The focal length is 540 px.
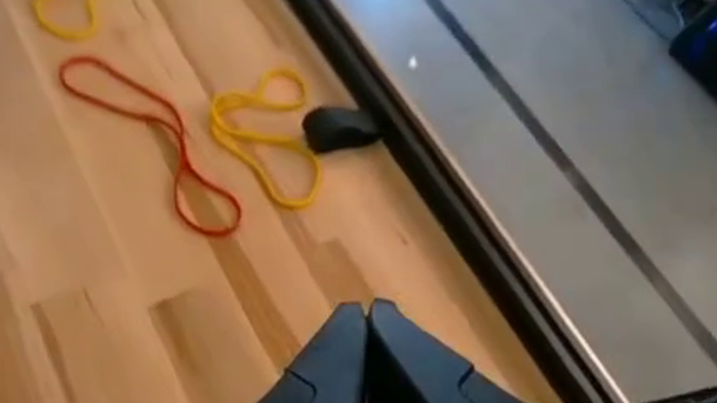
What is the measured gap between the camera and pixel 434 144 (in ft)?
1.184

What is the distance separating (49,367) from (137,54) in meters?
0.198

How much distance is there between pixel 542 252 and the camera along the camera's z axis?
1605mm

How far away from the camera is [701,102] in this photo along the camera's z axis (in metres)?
2.378

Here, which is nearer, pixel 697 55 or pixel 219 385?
pixel 219 385

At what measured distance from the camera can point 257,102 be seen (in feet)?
1.137

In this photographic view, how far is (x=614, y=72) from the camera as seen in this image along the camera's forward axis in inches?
88.90

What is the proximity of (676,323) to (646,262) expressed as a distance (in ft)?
0.662

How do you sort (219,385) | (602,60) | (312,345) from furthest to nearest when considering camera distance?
(602,60) > (219,385) > (312,345)

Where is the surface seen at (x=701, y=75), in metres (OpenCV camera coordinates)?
(1.471, -0.538, 2.463)

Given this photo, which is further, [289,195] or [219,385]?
[289,195]

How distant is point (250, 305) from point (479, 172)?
4.823 ft

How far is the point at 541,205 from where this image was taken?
67.02 inches

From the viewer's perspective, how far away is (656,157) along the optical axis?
205.6 cm

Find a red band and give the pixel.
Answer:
(177, 137)

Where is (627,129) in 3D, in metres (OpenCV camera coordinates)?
(0.990, -0.264, 2.085)

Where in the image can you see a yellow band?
(267, 140)

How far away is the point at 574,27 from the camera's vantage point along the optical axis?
2332 millimetres

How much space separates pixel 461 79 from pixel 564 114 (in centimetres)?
41.2
